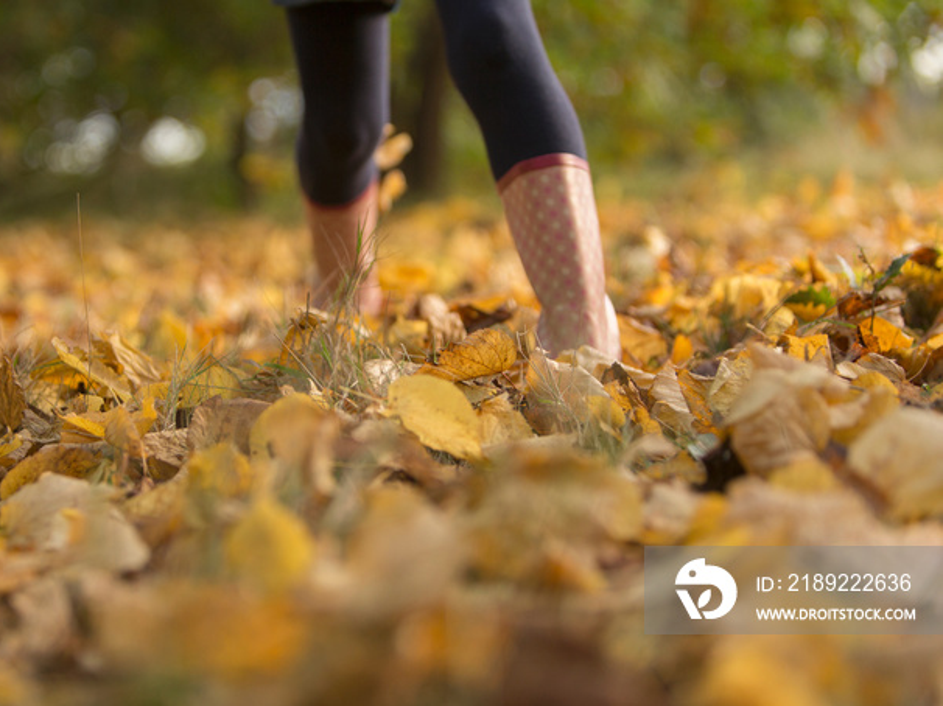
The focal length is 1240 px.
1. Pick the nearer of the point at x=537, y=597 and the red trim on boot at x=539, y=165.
the point at x=537, y=597
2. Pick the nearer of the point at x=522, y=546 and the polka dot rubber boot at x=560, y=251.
the point at x=522, y=546
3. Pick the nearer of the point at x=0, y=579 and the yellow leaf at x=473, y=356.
the point at x=0, y=579
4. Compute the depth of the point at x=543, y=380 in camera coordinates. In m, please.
0.980 meters
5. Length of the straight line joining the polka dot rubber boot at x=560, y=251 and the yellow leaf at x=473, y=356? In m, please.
0.169 meters
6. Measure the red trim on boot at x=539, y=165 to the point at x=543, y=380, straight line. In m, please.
0.253 meters
